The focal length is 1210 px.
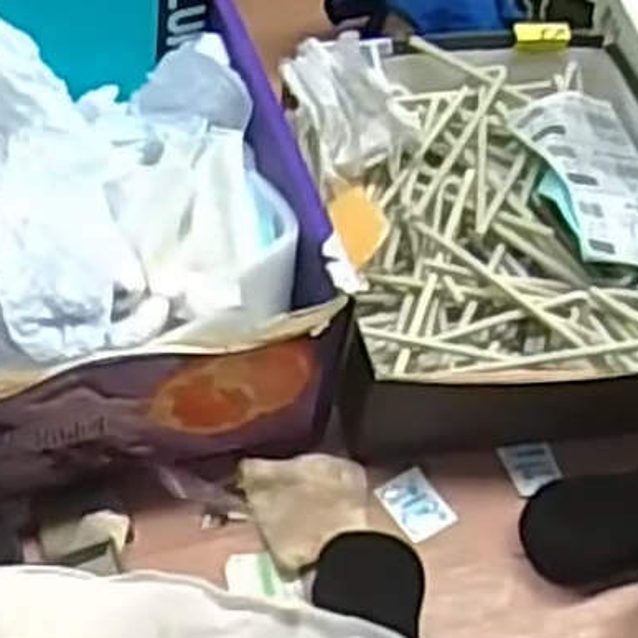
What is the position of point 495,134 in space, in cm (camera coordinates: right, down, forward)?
(12.8, -13.5, 91.4)

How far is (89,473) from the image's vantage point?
747 millimetres

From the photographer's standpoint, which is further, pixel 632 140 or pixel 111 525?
pixel 632 140

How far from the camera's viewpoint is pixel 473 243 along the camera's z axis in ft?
2.845

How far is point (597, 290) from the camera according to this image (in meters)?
0.853

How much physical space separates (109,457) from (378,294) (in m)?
0.231

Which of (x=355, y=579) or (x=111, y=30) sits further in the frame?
(x=111, y=30)

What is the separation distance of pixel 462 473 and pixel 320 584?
0.491 feet

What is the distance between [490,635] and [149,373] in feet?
0.844

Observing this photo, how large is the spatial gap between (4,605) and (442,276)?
1.710ft

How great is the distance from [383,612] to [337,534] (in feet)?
0.187

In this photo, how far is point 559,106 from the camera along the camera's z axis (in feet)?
2.958

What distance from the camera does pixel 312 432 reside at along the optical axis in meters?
0.794

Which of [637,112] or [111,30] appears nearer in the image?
[111,30]

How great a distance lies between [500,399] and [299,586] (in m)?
0.194

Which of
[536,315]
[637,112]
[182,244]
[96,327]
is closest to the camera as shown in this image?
[96,327]

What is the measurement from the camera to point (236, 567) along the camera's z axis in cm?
74.3

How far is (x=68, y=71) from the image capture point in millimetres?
829

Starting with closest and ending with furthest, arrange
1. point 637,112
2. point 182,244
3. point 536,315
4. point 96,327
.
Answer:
point 96,327 < point 182,244 < point 536,315 < point 637,112

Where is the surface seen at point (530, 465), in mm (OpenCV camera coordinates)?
(137, 97, 814)

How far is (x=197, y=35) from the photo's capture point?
0.853 meters

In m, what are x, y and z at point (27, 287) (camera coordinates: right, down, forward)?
(-0.161, -0.017, 0.656)

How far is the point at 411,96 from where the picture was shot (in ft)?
3.038
